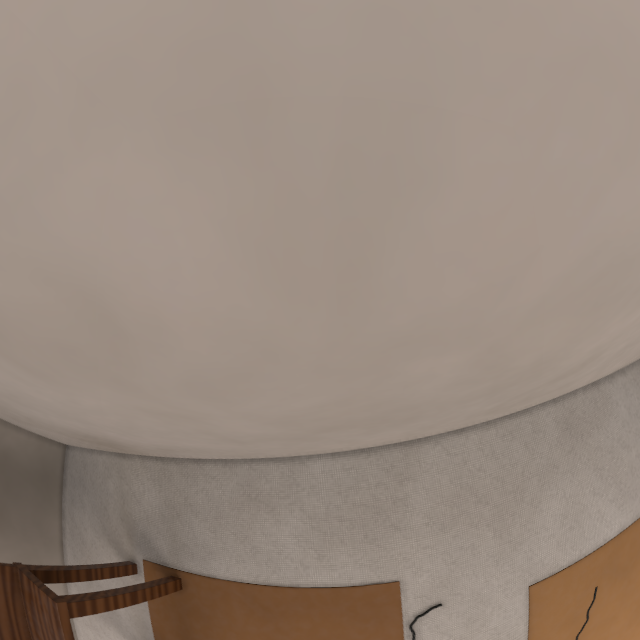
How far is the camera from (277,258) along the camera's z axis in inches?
6.47

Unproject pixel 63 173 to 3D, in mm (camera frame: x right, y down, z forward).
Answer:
(-130, -74, 89)

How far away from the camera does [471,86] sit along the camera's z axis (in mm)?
81

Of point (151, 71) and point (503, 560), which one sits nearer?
point (151, 71)

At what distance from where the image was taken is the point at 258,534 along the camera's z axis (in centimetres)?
87.3

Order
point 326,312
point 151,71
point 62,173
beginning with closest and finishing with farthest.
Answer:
point 151,71, point 62,173, point 326,312

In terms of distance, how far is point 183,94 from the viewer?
0.079 m

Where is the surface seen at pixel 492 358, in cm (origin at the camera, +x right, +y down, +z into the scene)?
(24.0, 5.4, 34.4)

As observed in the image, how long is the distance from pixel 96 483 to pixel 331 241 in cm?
182.3

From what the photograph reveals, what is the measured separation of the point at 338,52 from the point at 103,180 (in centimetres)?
12.1

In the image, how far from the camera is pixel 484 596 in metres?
0.561

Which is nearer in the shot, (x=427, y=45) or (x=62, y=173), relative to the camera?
(x=427, y=45)

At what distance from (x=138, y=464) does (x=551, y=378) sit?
1696mm

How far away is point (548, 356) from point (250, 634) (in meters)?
1.390

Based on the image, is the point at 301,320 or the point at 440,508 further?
the point at 440,508

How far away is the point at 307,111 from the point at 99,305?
0.666ft

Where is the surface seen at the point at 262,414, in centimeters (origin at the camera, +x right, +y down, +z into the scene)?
(-9.6, 15.7, 45.1)

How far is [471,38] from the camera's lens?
0.062 m

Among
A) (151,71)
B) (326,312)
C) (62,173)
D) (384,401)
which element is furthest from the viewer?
(384,401)

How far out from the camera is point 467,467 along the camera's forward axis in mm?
866

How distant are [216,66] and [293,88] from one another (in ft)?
0.104

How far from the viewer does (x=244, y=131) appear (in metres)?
0.098

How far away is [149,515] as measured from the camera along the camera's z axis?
952 mm
